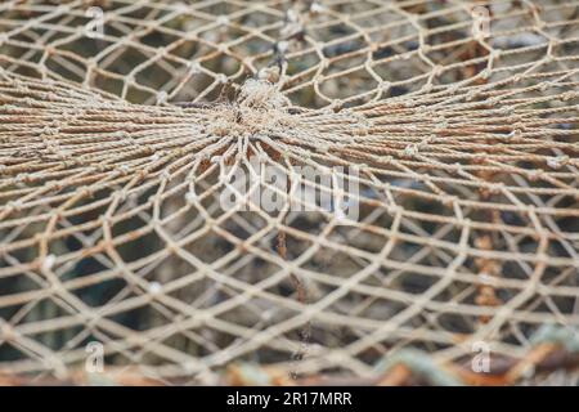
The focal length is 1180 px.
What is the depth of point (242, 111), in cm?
78.3
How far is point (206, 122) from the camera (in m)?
0.79
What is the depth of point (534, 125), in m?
0.77
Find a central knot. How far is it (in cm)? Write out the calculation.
Location: (251, 111)
Edge pixels: (209, 122), (288, 101)
Span in the image = √((288 − 209)² + (122 − 101)²) = 82 px
Real span ≈ 5.5 cm
Distance = focal length × real span ÷ span in the image = 1180 × 5.5 ÷ 82 = 79.1 cm
